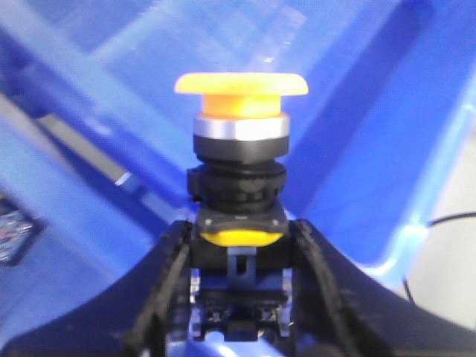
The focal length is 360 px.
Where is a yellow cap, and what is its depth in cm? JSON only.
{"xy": [233, 96], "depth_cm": 9.5}
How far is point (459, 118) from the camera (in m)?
0.231
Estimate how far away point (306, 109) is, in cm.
40.2
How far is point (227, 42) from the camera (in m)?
0.396
